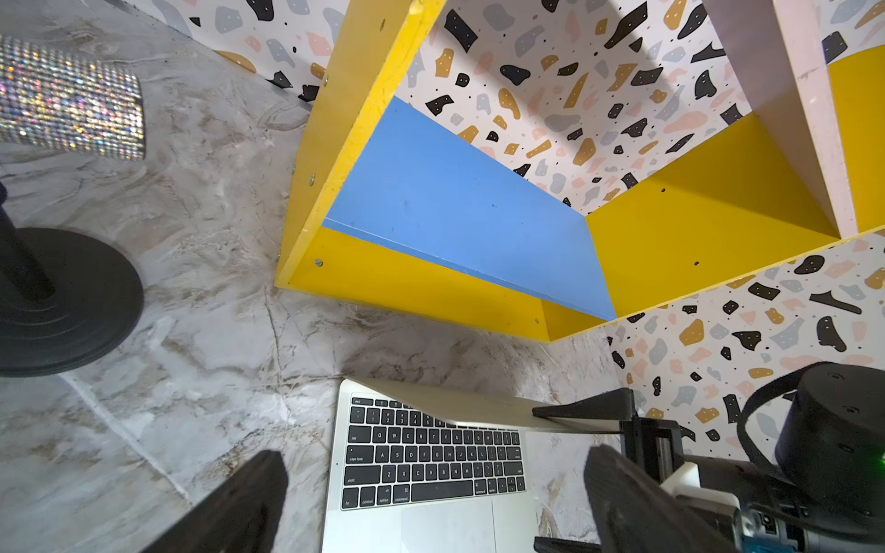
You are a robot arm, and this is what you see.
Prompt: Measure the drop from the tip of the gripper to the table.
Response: I'd estimate 272 millimeters.

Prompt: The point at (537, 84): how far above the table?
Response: Its height is 211 millimeters.

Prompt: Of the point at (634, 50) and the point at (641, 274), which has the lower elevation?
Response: The point at (641, 274) is lower.

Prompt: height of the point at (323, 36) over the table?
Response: It's 88 millimeters up.

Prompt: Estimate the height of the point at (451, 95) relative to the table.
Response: Its height is 121 millimeters.

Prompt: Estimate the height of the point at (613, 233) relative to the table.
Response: Its height is 179 millimeters.

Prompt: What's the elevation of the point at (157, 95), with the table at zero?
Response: Its height is 0 millimeters.

